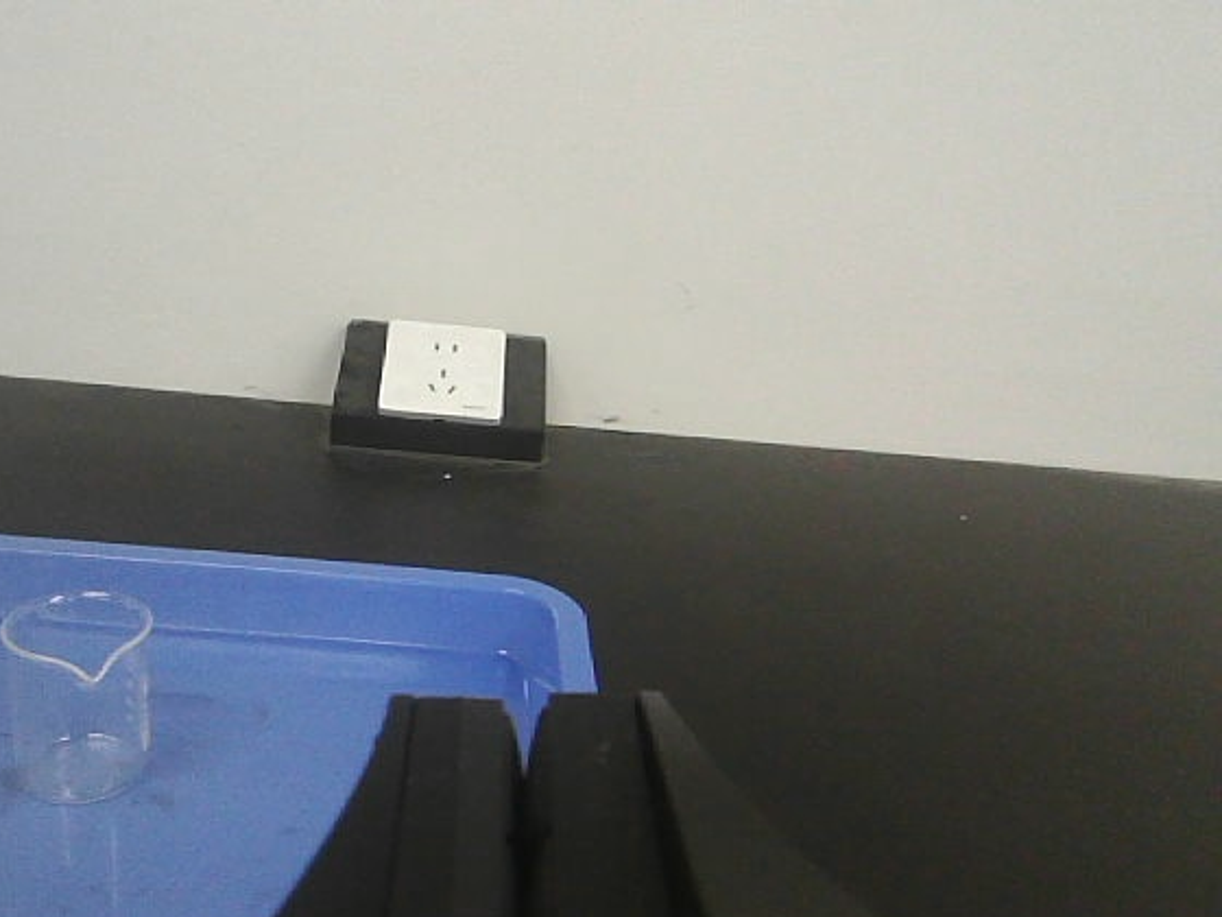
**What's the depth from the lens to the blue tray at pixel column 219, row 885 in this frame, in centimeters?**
about 35.9 centimeters

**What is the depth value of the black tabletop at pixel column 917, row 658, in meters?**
about 0.556 meters

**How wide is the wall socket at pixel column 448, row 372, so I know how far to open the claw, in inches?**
about 3.4 inches

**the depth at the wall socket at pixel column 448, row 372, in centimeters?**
about 77.8 centimeters

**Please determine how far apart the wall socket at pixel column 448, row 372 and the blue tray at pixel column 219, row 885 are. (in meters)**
about 0.474 meters

